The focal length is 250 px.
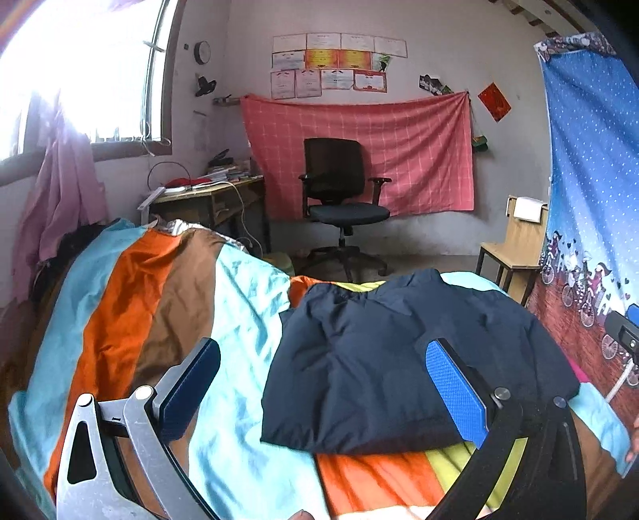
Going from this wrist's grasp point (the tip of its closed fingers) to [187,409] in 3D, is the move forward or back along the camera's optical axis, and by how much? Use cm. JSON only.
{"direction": "back", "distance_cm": 5.9}

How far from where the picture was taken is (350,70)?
1482 mm

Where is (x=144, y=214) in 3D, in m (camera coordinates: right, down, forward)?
(-0.695, -0.225, 0.783)

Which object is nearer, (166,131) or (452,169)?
(166,131)

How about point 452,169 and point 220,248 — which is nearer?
point 220,248

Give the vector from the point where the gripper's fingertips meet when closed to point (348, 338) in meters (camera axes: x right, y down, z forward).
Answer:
(0.038, 0.056, 0.199)

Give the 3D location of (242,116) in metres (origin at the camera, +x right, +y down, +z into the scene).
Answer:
(-0.591, -1.171, 1.548)

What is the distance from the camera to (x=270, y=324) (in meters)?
0.497

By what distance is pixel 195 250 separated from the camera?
659mm

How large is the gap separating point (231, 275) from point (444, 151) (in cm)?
198.7

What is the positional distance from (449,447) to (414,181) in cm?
196.6

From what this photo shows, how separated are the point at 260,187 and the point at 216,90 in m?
0.904

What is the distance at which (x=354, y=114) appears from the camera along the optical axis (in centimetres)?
160.9

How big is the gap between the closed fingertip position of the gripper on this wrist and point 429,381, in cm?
20.0

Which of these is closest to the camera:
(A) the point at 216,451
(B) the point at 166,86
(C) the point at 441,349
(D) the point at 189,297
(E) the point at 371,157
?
(C) the point at 441,349

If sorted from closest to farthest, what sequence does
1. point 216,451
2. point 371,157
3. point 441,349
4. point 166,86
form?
point 441,349, point 216,451, point 166,86, point 371,157

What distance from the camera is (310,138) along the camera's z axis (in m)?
1.583

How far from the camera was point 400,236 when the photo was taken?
2064 mm

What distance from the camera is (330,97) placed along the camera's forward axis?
5.209 feet

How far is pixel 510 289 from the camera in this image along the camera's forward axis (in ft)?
4.213

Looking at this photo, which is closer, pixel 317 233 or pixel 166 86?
pixel 166 86

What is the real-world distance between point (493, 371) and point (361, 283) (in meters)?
1.489

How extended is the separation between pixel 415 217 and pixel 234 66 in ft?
6.638

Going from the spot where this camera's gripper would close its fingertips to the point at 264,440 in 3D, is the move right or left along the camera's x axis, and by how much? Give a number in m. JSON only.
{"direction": "left", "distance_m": 0.070}

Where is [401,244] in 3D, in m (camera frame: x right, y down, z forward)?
(0.711, -0.238, 2.093)

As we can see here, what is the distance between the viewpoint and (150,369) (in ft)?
1.192

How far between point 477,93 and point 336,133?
1.448 m
